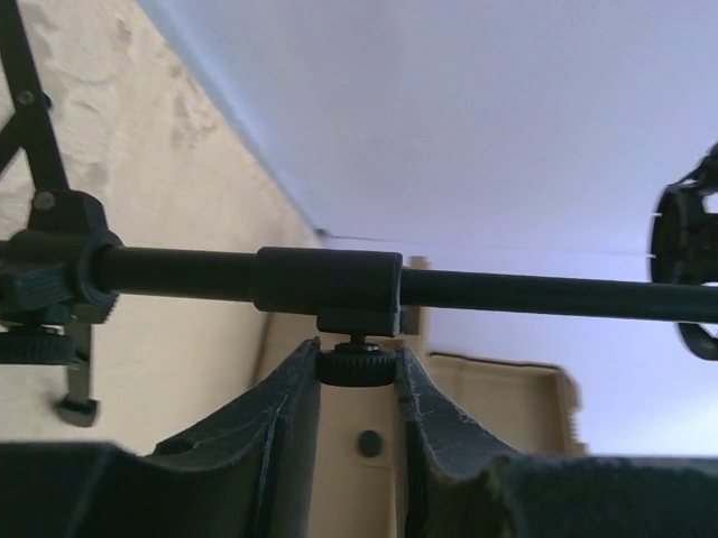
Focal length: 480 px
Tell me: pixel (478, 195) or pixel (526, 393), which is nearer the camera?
Pixel (478, 195)
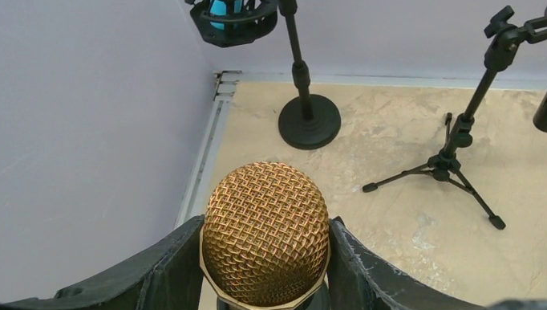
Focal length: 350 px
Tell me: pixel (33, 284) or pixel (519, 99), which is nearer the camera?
Pixel (33, 284)
